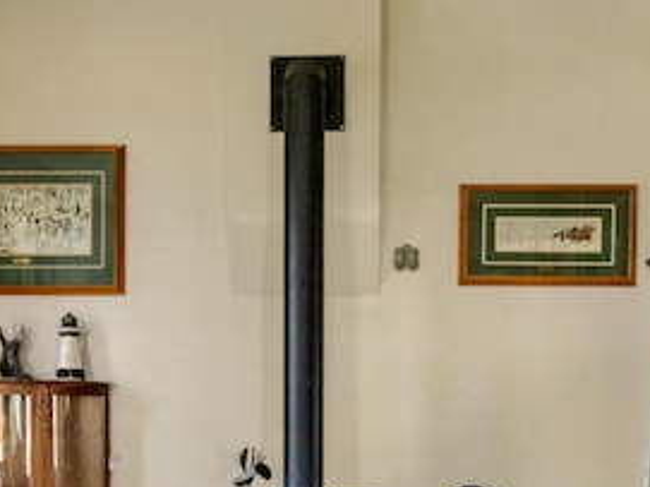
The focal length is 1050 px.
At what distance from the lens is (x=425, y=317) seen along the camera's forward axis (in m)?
4.68

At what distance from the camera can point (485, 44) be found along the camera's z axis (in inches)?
190

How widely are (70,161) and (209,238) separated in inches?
28.4

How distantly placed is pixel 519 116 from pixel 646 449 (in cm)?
157

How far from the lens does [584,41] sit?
4809 millimetres

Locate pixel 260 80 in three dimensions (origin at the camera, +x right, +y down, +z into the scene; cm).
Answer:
(-29, -71, 472)

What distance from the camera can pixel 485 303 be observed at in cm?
469

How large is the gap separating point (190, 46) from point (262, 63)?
361 millimetres

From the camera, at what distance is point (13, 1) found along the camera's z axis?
4864mm

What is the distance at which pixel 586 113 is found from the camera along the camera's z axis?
4773mm

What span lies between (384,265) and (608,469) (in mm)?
1322

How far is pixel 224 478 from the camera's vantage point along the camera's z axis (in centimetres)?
460

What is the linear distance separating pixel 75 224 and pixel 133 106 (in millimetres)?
590

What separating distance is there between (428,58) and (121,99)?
4.56 feet

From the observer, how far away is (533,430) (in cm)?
461

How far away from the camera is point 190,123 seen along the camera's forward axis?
4781 millimetres

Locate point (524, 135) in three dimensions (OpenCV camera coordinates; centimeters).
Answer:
(88, -47, 477)

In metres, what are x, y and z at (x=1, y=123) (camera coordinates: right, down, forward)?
(-1.47, -0.54, 4.80)
